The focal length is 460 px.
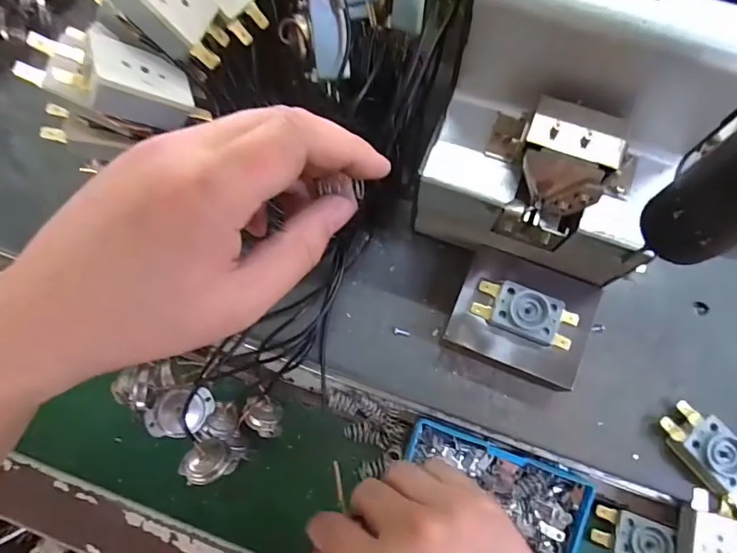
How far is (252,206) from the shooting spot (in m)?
0.16

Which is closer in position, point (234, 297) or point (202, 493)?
point (234, 297)

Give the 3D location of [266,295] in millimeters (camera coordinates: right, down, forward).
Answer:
(-39, 7, 174)

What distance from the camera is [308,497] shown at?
0.31 m

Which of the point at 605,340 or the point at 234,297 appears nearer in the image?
the point at 234,297

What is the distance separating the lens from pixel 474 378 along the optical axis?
0.960 feet

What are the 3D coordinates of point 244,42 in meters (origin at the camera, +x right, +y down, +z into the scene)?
(-0.060, -0.113, 0.226)

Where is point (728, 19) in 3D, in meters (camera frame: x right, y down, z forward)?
(0.137, -0.098, 0.175)

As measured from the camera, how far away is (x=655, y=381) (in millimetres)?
285

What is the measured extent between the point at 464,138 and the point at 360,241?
0.10 meters

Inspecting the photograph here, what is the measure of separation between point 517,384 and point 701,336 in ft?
0.41

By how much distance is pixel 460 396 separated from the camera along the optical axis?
29.1 cm

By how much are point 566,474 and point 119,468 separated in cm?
30.1

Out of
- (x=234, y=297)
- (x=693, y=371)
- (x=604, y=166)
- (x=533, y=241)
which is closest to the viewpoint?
(x=234, y=297)

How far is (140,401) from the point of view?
0.25 m

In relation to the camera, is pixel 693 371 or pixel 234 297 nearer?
pixel 234 297

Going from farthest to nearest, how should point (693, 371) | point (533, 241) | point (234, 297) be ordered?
point (693, 371) > point (533, 241) > point (234, 297)

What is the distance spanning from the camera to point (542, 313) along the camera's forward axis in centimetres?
26.5

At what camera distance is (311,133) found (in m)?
0.16

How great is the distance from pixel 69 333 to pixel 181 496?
20.2cm

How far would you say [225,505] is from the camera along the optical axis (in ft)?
1.02

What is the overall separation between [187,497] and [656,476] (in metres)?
0.30

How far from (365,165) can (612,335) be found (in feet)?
0.71
